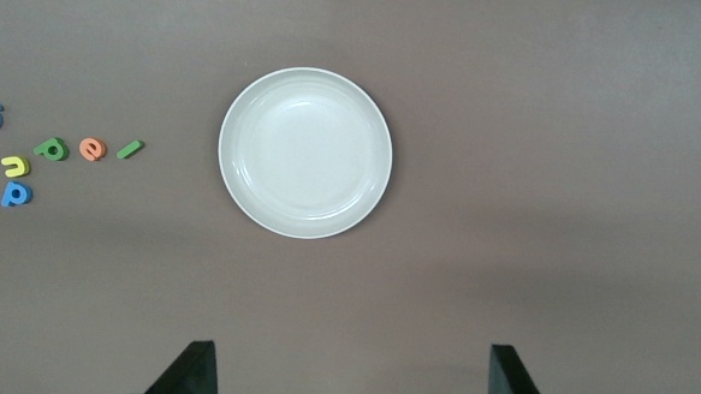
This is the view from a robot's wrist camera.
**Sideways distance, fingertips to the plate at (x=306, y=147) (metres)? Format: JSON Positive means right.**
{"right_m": -0.082}

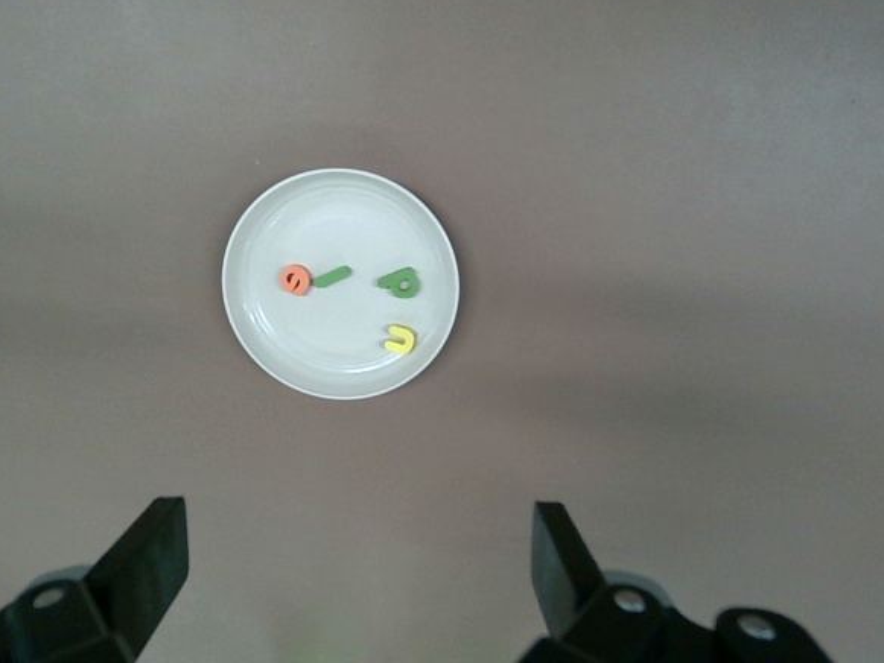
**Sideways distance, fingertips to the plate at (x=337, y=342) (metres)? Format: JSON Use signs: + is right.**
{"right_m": -0.045}

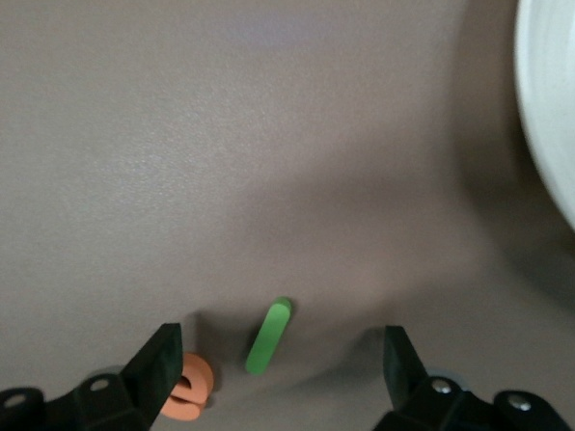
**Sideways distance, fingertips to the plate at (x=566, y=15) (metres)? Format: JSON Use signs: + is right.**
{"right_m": 0.102}

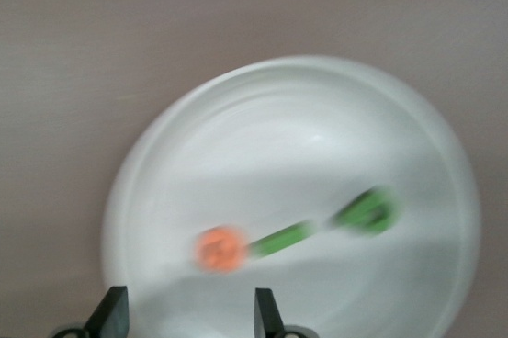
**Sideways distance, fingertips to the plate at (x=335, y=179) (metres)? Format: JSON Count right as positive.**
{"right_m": 0.082}

